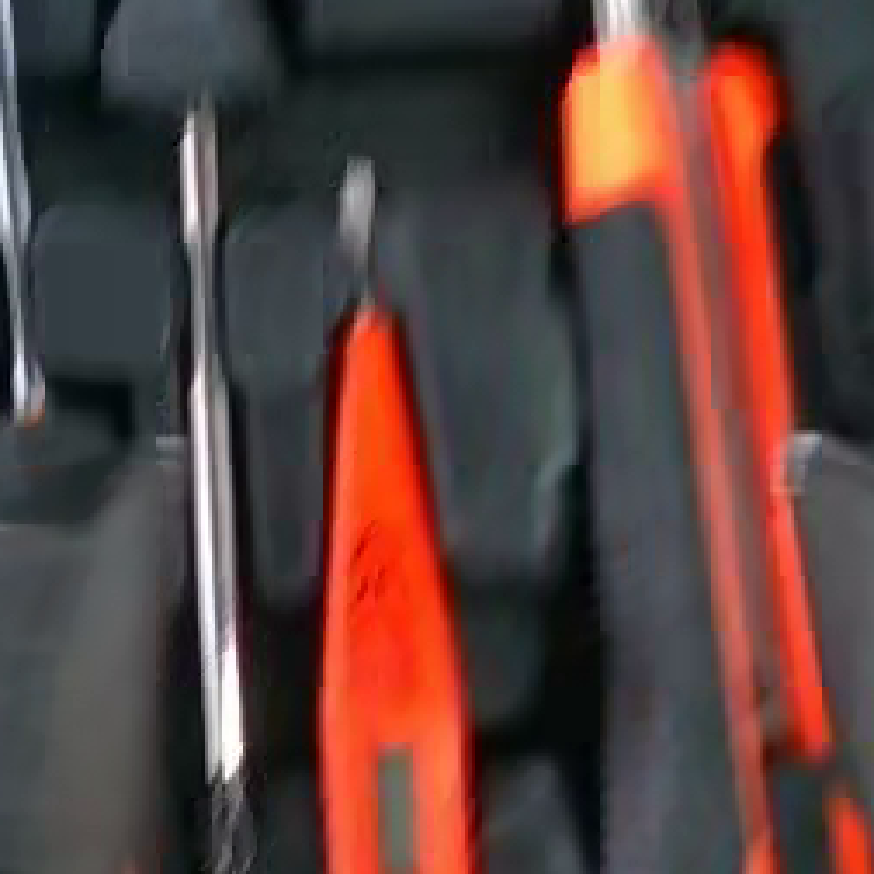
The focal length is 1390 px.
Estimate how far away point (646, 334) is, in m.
0.166
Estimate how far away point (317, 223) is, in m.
0.167
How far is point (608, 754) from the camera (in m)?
0.167
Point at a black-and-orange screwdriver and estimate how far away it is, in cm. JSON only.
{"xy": [390, 702], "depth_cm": 16.4}
